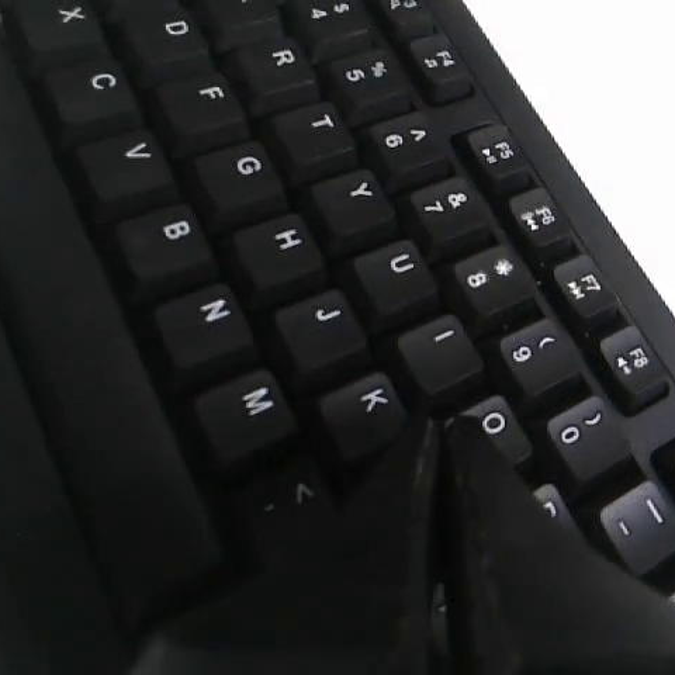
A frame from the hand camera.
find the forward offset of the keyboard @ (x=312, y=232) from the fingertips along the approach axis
0.041 m in the pointing direction.
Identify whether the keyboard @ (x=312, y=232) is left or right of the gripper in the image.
I'm going with left.
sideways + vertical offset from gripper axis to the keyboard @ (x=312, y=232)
You'd move 0.026 m left and 0.038 m up.
